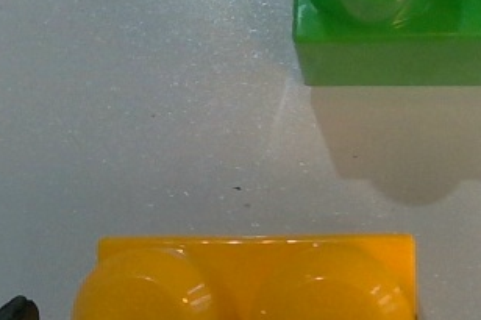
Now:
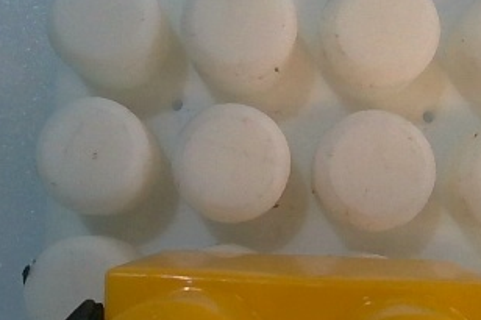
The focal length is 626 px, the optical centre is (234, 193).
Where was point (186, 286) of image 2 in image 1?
moved
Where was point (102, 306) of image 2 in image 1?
on the gripper
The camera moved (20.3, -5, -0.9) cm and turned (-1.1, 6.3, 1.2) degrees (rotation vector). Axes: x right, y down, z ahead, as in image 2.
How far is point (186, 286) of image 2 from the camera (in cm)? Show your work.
Match in image 1: it moved, so can't triangulate
Depth by eye ≈ 9.3 cm
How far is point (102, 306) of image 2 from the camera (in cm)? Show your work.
Match in image 1: it moves with the camera, so can't triangulate
Depth by eye ≈ 9.6 cm
